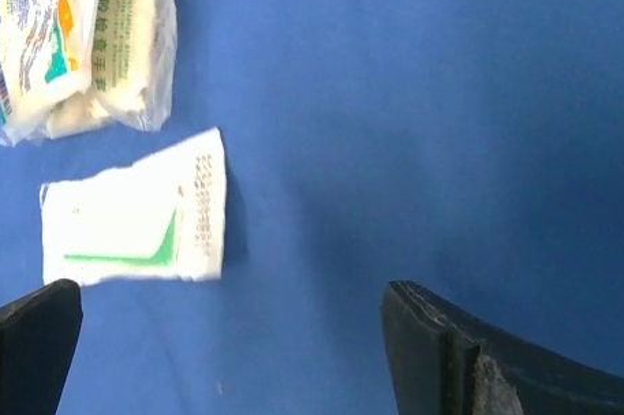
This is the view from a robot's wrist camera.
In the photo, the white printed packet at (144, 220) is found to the left of the gripper.
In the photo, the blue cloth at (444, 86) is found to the right of the gripper.
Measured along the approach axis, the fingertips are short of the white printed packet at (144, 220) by 7.9 cm.
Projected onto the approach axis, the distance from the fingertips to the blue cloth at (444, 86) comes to 6.0 cm.
